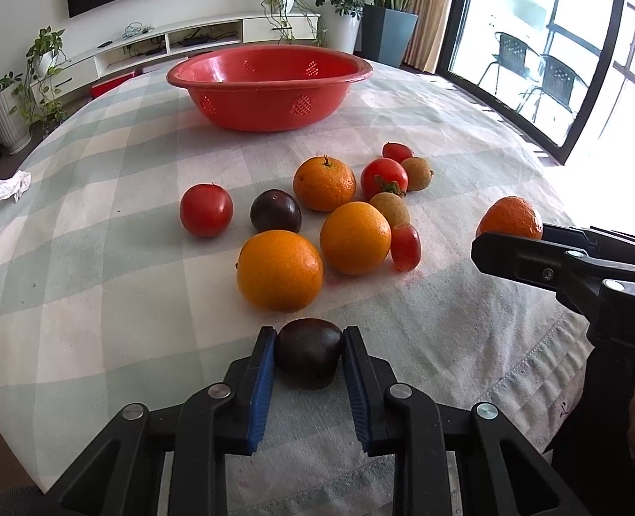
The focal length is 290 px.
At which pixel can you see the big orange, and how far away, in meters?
[279, 269], 0.117 meters

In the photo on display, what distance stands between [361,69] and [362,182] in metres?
0.137

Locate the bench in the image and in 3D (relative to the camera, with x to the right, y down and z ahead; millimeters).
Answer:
[83, 252], at (-153, -4, 144)

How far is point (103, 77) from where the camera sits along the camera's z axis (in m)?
1.222

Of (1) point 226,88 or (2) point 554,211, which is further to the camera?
(2) point 554,211

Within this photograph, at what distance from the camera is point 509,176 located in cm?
24.7

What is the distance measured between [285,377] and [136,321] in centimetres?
8.1

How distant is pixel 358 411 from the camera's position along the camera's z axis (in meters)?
0.081

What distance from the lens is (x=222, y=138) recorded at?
0.231m

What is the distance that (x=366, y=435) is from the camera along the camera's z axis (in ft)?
0.222

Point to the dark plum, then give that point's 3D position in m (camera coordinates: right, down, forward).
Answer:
[310,352], at (-0.003, 0.035, 0.105)

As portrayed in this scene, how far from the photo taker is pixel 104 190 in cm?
18.0

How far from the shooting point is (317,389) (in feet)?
0.368

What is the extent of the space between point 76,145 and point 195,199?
0.770ft

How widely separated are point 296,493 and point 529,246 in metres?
0.132

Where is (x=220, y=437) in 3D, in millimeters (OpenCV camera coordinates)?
(-25, 47, 62)

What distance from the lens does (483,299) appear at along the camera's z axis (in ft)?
0.491

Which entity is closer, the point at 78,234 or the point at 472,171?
the point at 78,234

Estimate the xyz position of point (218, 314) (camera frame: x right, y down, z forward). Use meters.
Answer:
(-0.048, 0.028, 0.133)

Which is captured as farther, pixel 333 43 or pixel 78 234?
pixel 333 43
